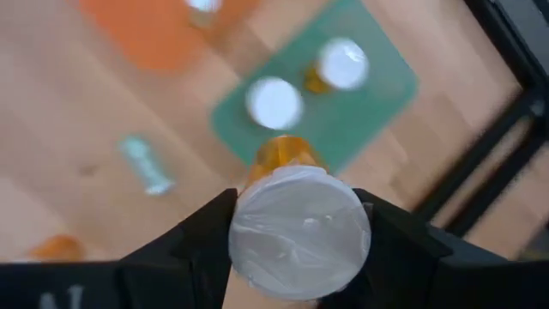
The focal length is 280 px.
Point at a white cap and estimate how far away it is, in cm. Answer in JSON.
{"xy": [298, 230], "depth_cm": 8.6}
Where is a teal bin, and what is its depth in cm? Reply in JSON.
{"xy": [360, 112], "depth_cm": 34.4}
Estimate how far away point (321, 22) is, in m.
0.327
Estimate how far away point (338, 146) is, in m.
0.341
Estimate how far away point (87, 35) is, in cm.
27.8
